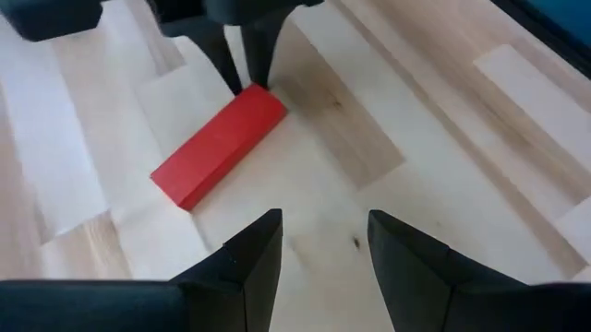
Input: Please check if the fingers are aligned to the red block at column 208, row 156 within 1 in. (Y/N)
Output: N
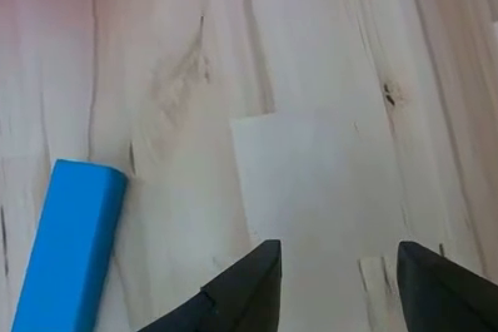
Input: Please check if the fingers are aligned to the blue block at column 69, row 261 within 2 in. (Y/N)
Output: N
